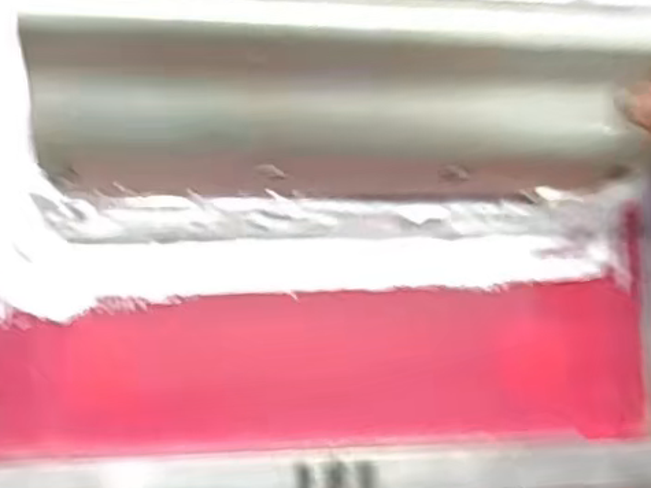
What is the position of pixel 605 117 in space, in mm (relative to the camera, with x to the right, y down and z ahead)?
(135, -61, 393)

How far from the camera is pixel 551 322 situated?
1.546 ft

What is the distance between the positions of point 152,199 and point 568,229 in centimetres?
24.1

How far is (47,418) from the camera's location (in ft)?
1.328

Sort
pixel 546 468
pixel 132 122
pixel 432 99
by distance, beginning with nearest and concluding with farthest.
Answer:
pixel 132 122, pixel 432 99, pixel 546 468

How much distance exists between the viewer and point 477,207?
17.15 inches

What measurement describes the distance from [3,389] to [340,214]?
0.633 feet

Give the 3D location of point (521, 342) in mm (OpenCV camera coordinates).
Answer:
(114, 57, 462)

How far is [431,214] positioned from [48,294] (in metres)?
0.203

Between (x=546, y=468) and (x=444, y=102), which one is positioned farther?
(x=546, y=468)

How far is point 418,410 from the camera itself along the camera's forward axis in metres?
0.466

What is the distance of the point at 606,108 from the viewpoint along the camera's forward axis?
0.391m

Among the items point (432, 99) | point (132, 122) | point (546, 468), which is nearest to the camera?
point (132, 122)

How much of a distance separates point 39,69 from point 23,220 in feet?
0.371

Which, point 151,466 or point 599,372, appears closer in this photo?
point 151,466

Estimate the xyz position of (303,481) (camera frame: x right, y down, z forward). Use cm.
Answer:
(-1.1, 12.1, 40.0)

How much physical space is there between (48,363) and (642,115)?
31.4cm

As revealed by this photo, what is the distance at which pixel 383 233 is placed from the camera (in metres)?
0.432

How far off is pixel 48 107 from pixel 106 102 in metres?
0.024

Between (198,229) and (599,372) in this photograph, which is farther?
(599,372)

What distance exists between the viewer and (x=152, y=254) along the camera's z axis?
429mm

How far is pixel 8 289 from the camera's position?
398mm

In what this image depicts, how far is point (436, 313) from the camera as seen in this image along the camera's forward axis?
1.510 feet
